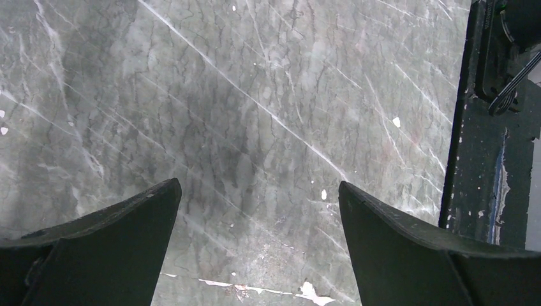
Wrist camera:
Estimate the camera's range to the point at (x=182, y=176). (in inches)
7.9 inches

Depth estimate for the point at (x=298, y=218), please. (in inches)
9.0 inches

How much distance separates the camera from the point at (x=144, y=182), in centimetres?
19.3 centimetres

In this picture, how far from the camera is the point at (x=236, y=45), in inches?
8.7 inches

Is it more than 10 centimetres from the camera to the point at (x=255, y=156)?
yes

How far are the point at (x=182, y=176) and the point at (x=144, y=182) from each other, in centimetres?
2.6 centimetres

